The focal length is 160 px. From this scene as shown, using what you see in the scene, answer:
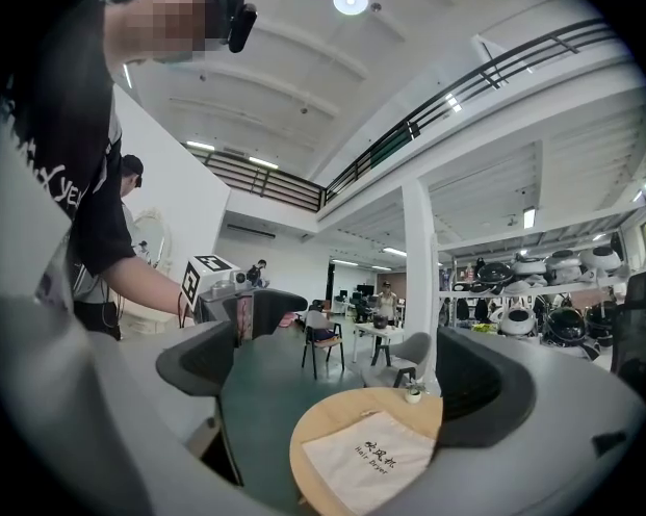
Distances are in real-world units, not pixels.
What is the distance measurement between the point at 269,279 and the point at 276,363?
7.761ft

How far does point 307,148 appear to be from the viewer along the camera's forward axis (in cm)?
479.8

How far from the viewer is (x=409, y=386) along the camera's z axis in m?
0.465

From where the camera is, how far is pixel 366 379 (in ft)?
3.443

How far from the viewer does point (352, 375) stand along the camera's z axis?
1.877m

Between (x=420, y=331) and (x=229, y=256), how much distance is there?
13.212 feet

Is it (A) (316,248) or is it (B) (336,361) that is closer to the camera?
(B) (336,361)

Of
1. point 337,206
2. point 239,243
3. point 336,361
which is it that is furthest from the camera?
point 239,243

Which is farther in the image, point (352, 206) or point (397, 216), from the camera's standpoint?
point (397, 216)

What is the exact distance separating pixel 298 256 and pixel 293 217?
1.457 metres

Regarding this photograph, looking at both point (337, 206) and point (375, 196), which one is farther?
point (337, 206)

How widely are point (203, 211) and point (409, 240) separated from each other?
6.519 ft

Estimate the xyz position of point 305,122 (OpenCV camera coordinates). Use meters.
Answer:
(-0.559, -3.992, 3.771)

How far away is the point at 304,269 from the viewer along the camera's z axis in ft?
15.053

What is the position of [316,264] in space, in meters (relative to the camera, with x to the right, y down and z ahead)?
(-0.191, 0.206, 4.811)

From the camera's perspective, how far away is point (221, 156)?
2761 millimetres

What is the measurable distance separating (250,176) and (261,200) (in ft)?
2.226

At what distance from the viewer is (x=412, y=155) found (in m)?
1.428

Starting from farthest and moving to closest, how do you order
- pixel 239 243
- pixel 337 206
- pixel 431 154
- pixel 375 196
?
1. pixel 239 243
2. pixel 337 206
3. pixel 375 196
4. pixel 431 154

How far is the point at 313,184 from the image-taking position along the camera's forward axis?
3.763 meters

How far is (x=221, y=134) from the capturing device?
159.55 inches

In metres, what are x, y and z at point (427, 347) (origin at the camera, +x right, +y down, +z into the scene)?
(0.789, 0.700, 0.989)

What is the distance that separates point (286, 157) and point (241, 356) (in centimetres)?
617.0
